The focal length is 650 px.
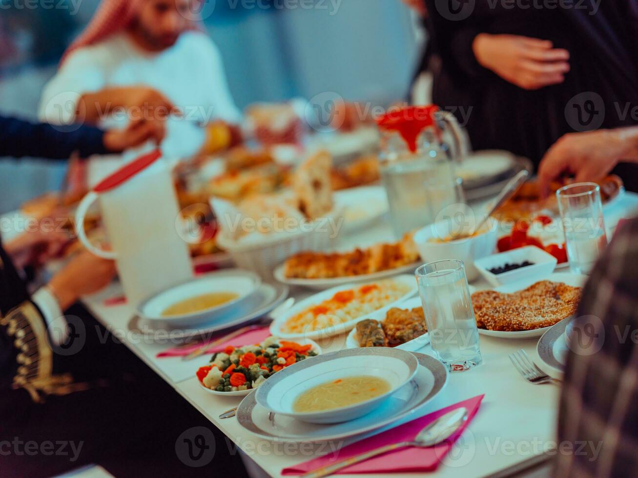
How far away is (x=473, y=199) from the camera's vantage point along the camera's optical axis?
1918mm

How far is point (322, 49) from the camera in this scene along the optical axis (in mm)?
7496

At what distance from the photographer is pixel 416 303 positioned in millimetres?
1239

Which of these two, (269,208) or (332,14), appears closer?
(269,208)

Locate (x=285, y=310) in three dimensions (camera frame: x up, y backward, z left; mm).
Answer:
(-151, -1374, 70)

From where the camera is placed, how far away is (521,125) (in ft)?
7.32

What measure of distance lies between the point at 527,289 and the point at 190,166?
248 cm

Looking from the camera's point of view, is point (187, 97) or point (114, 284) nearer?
point (114, 284)

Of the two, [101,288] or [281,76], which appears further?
[281,76]

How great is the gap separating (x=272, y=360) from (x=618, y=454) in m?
0.67

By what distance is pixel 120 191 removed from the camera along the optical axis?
1688 mm

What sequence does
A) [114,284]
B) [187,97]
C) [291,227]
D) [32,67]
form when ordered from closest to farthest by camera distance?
[291,227], [114,284], [187,97], [32,67]

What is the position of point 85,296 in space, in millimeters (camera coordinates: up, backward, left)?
(-176, -2010, 719)

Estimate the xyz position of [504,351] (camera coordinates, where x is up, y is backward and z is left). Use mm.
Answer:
(-180, -1043, -297)

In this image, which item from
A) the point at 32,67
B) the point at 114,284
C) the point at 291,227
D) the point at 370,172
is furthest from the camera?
the point at 32,67

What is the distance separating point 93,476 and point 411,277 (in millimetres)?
760

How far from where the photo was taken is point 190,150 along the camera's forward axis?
14.1 feet

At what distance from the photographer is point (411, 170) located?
1.63 metres

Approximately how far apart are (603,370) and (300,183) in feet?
4.74

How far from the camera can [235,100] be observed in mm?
7953

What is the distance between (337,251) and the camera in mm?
1726

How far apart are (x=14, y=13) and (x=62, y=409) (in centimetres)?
535

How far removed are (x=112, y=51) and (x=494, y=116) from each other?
2.57 m
